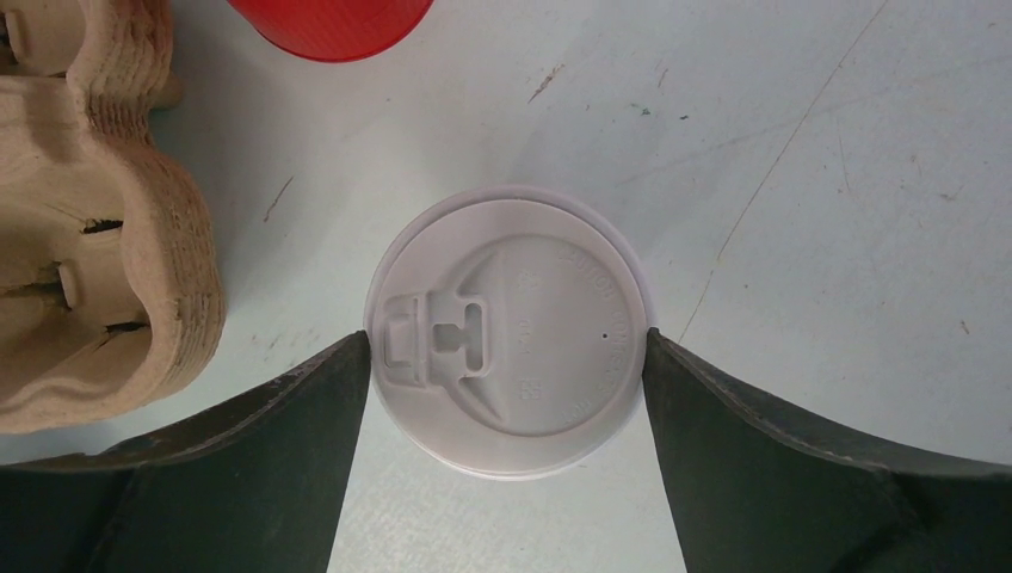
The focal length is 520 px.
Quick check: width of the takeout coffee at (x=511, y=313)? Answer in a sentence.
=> From the image, the width of the takeout coffee at (x=511, y=313) is estimated at 78 millimeters.
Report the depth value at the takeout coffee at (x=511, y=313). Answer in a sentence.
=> The image puts the takeout coffee at (x=511, y=313) at a depth of 140 millimeters.
